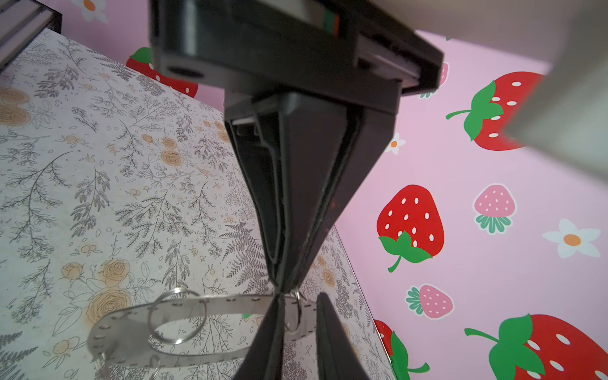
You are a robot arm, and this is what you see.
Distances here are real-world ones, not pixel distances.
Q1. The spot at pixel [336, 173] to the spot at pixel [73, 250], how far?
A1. Approximately 346 millimetres

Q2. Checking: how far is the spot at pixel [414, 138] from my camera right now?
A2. Approximately 602 millimetres

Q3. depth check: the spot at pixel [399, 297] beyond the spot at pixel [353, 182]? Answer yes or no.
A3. Yes

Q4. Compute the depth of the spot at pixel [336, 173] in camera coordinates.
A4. Approximately 75 millimetres

